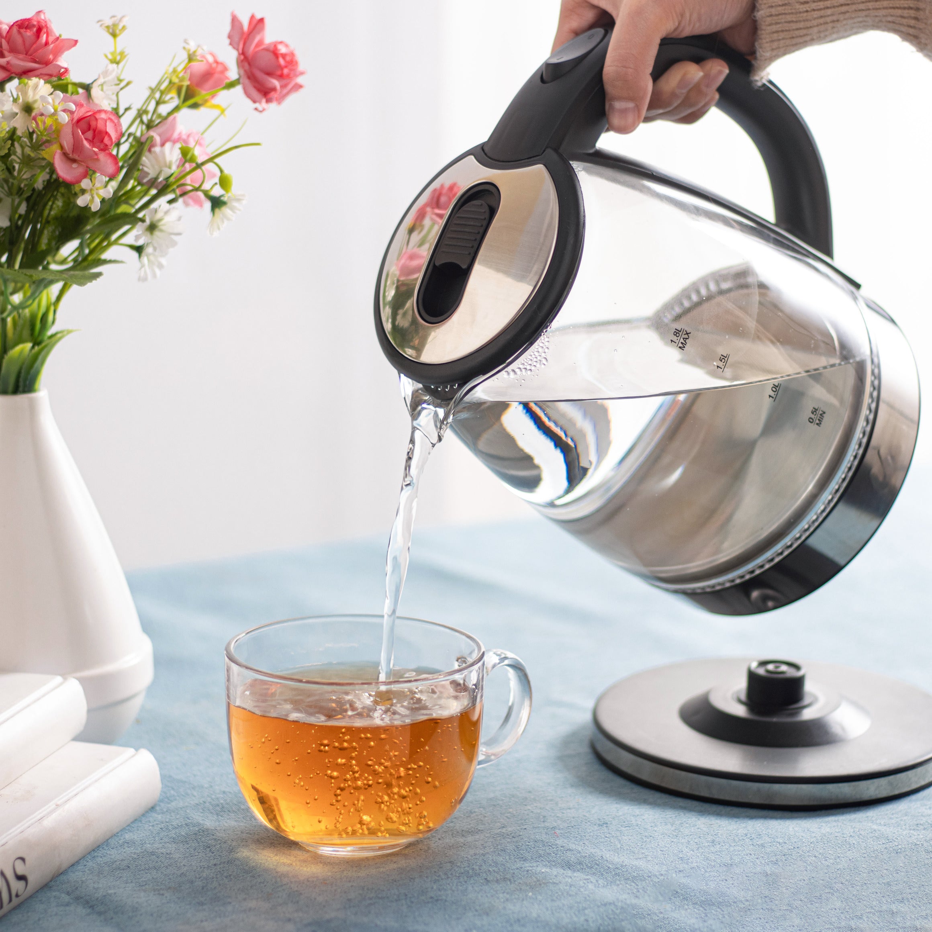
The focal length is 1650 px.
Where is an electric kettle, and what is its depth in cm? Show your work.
Position in the image: (654, 341)
Edges: (463, 155), (859, 546)
Size in pixels = √((859 − 463)² + (546 − 155)²) = 557 px
Physical size ≈ 23.1 cm
Distance = focal length × physical size ÷ size in pixels = 1650 × 23.1 ÷ 557 = 68.4 cm
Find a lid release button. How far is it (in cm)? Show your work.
Position in the image: (456, 254)
Edges: (426, 322), (487, 184)
Size in pixels = √((487 − 426)² + (322 − 184)²) = 151 px
Physical size ≈ 5.8 cm
Distance = focal length × physical size ÷ size in pixels = 1650 × 5.8 ÷ 151 = 63.4 cm
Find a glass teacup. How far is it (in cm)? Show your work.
Position in the image: (360, 727)
Edges: (229, 738), (528, 713)
Size in pixels = √((528 − 229)² + (738 − 713)²) = 300 px
Physical size ≈ 11.2 cm
Distance = focal length × physical size ÷ size in pixels = 1650 × 11.2 ÷ 300 = 61.6 cm
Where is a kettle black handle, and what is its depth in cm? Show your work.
Position in the image: (749, 104)
Edges: (522, 88), (821, 160)
Size in pixels = √((821 − 522)² + (160 − 88)²) = 308 px
Physical size ≈ 13.5 cm
Distance = focal length × physical size ÷ size in pixels = 1650 × 13.5 ÷ 308 = 72.3 cm
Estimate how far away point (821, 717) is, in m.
0.730
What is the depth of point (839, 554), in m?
0.720
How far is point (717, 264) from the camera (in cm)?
68.1
